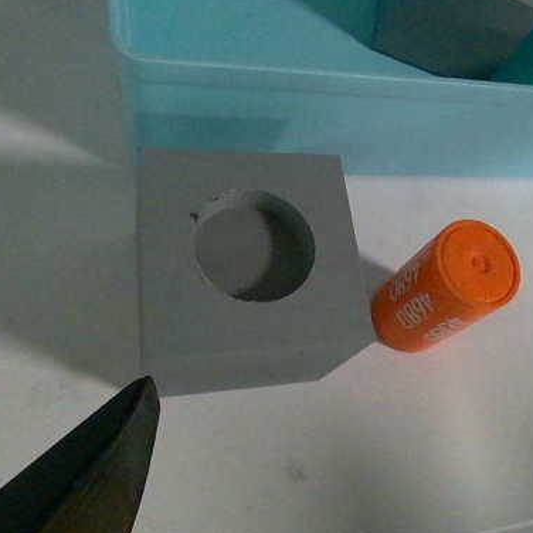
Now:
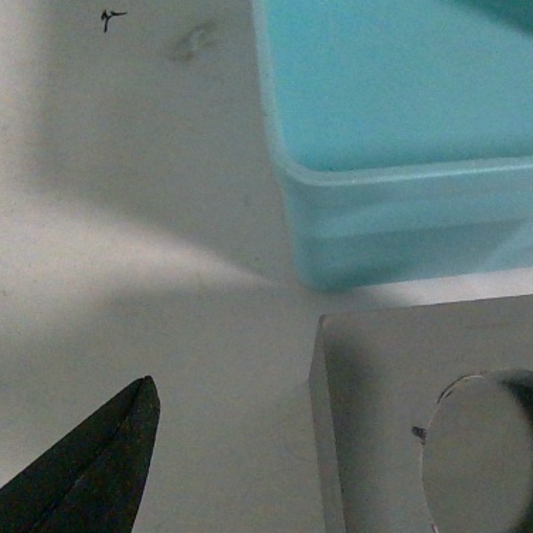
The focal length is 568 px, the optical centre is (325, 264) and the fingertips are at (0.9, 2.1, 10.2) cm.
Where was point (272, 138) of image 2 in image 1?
[113, 30]
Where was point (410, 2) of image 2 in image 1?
out of view
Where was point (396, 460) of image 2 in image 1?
[177, 229]
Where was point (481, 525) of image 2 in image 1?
[231, 277]
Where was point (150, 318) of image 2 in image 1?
[12, 179]
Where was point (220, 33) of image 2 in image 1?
out of view
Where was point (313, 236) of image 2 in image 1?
[142, 110]
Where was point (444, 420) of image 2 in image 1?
[216, 223]
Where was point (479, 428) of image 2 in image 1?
[238, 231]
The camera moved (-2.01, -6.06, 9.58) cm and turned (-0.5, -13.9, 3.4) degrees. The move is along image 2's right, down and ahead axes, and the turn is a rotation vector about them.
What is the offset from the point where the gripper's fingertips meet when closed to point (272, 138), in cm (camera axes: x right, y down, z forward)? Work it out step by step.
In image 1: (113, 30)
Lens distortion: small
Corrected for the turn = (113, 30) rotated by (0.5, 13.9, -3.4) degrees = (247, 47)
Disparity in y = 47 - 138 = -91 px
Pixels from centre = 47 - 264 = -217 px
Depth = (focal length * move down - pixels from centre * move ahead) / disparity = (568 * (-6.06) - (-217) * 9.58) / (-91) = (-3442.08 - (-2078.86)) / (-91) = -1363.22 / (-91) = 15.0 cm
Right of the camera = (x - centre x) * depth / focal length = (272 - 325) * 15.0 / 568 = -1.4 cm
Down from the camera = (y - centre y) * depth / focal length = (138 - 264) * 15.0 / 568 = -3.3 cm
Offset = (right, down, depth) - fingertips = (-1.4, -3.3, 15.0) - (0.9, 2.1, 10.2) = (-2.3, -5.4, 4.8) cm
Between the fingers? no
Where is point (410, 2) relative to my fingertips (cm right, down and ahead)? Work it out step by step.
In image 1: out of view, so can't triangulate
Depth by eye: about 30.0 cm
Right of the camera: about 4.5 cm
Down from the camera: about -14.0 cm
Offset = (right, down, depth) - fingertips = (4.5, -14.0, 30.0) - (0.9, 2.1, 10.2) = (3.6, -16.1, 19.8) cm
Between the fingers? no
